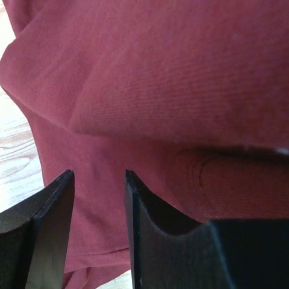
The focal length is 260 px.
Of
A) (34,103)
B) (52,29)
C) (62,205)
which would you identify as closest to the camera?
(62,205)

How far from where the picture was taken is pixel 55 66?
0.449ft

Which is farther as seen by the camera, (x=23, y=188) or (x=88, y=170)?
(x=23, y=188)

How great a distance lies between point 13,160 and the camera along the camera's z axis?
9.05 inches

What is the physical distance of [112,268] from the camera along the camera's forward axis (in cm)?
23.1

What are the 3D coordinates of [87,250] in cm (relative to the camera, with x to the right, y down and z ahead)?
(-4.0, 7.4, 17.8)

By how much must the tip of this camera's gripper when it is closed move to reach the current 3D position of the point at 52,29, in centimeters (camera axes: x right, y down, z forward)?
(-3.7, -9.8, 2.4)

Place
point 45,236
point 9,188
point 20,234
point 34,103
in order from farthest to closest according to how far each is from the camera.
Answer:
point 9,188 → point 34,103 → point 45,236 → point 20,234

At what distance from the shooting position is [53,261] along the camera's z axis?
9.0 centimetres

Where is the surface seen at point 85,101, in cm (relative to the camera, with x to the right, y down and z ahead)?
(-2.1, -1.5, 9.1)

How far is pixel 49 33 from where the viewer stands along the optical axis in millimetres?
169

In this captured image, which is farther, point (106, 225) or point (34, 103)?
point (106, 225)

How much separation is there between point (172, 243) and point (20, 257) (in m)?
0.037

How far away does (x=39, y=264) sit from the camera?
7.2cm

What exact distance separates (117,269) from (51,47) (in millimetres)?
195

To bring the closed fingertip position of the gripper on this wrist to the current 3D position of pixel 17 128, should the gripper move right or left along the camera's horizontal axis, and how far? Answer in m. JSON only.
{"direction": "left", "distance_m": 0.092}

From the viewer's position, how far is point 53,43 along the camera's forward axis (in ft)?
0.523

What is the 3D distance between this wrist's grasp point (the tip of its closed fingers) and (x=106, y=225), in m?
0.047

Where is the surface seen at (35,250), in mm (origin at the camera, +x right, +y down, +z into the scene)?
(-30, 29, 68)

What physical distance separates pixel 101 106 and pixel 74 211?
0.123 m

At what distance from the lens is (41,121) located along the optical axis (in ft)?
0.649

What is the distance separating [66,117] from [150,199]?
0.048 metres

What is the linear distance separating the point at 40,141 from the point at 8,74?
0.062 meters

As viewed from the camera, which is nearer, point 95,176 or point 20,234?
point 20,234

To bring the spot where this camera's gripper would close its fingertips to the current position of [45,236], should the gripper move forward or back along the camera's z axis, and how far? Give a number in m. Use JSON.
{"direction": "back", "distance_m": 0.068}

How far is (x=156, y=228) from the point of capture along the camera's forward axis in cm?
6.9
